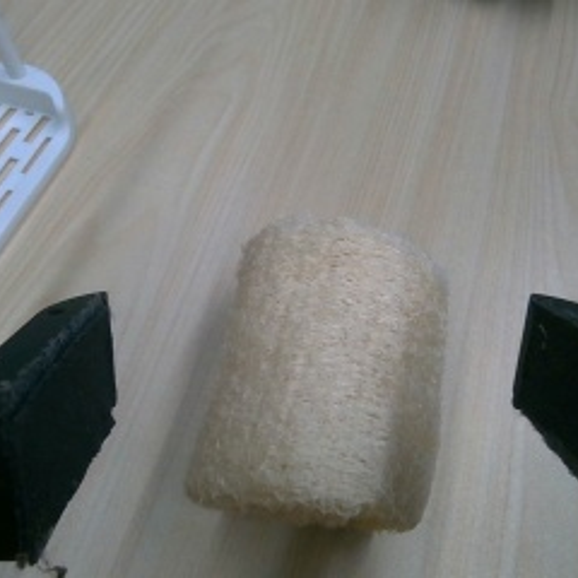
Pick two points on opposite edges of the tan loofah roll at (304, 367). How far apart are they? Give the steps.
Actual span ≈ 5.8 cm
Edge pixels: (219, 351), (439, 394)
Apparent span = √((439 − 219)² + (394 − 351)²) = 224 px
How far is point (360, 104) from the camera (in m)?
0.25
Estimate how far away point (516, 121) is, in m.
0.24
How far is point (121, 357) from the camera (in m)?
0.19
